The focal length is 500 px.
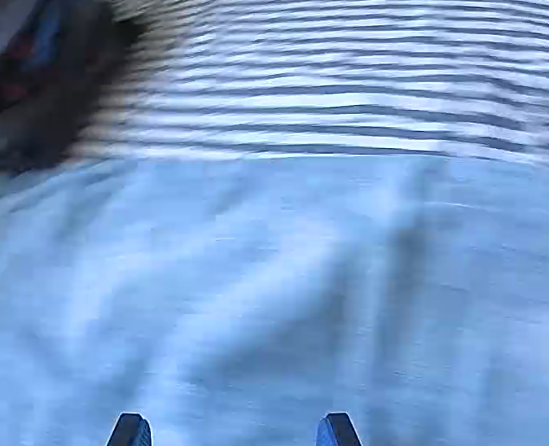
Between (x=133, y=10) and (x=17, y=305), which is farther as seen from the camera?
(x=133, y=10)

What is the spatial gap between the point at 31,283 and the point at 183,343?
0.134 meters

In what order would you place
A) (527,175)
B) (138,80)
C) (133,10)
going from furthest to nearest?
1. (133,10)
2. (138,80)
3. (527,175)

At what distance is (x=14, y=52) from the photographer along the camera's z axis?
36.9cm

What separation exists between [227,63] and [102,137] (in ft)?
0.418

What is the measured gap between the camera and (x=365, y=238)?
27.3 cm

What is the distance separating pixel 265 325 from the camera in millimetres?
252

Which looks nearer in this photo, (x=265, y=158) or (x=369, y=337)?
(x=369, y=337)

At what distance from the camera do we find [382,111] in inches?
13.40

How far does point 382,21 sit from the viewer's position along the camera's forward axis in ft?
1.391

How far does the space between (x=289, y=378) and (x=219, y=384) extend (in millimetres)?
35

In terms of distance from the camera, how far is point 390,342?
0.756 ft

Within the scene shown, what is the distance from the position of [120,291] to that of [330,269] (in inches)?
4.97

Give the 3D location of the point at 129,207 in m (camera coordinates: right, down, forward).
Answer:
(-0.099, -0.012, 0.337)

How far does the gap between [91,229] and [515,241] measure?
0.883ft

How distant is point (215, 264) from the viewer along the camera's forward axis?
28.6 cm

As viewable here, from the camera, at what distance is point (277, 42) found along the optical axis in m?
0.437

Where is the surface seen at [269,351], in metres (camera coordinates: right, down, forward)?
(-0.002, 0.063, 0.243)

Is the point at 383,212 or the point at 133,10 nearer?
the point at 383,212

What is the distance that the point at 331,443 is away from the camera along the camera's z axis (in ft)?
0.332

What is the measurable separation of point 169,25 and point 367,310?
1.366 ft

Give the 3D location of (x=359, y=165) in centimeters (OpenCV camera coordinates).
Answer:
(5.3, -3.6, 30.9)

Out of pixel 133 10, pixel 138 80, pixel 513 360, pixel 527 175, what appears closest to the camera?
pixel 513 360
